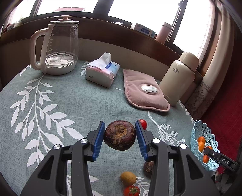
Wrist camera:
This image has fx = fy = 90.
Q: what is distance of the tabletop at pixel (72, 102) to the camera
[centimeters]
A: Around 20.1 centimeters
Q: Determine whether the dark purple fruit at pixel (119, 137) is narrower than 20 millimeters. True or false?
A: False
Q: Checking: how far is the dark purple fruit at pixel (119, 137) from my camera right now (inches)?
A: Around 3.8 inches
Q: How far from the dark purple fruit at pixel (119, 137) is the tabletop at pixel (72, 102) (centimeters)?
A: Around 15.7 centimeters
